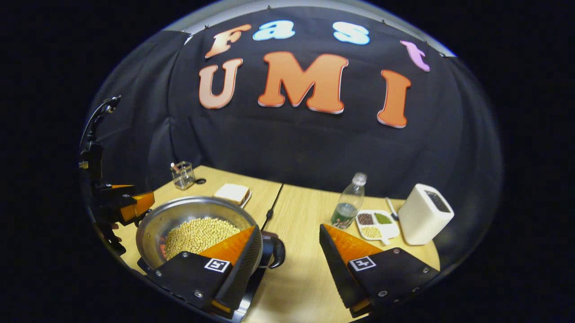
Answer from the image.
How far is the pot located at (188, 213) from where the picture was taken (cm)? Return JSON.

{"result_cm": 26.9}

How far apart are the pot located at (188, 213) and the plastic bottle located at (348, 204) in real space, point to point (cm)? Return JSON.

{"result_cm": 35.6}

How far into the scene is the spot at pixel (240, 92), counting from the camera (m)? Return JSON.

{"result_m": 0.507}

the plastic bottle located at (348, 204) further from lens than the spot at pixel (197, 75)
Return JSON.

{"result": false}

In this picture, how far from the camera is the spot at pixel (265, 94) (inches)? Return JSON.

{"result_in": 19.4}

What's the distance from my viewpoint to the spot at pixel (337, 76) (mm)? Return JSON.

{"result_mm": 395}

